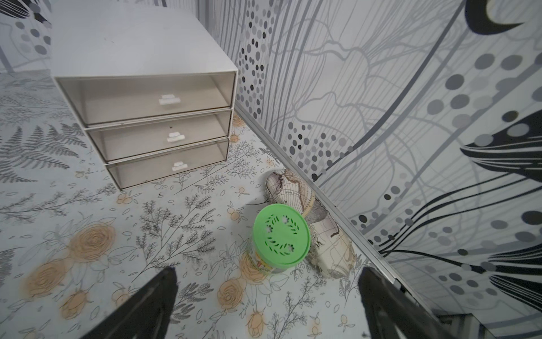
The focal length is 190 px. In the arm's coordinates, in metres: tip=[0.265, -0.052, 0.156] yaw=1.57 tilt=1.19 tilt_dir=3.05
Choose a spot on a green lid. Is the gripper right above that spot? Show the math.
Green lid: at (281, 234)
Where the gripper would land: (238, 315)
Error right in the picture ≈ 0.037 m
Error up in the picture ≈ 0.066 m
Picture right, in the arm's axes = (cos(yaw), sin(yaw)) = (cos(1.57), sin(1.57)) = (0.001, 1.000)
Picture up, in the arm's axes = (-sin(yaw), cos(yaw)) = (-1.000, 0.001)
Move = error right × picture right + error up × picture up = 0.037 × (0.001, 1.000) + 0.066 × (-1.000, 0.001) = (-0.066, 0.037) m
Goal = tip + move = (0.265, -0.052) + (-0.066, 0.037) = (0.199, -0.015) m
Length of the move = √((-0.066)² + 0.037²) = 0.076 m
Lined up (within 0.02 m)? 0.076 ≥ 0.02, so no
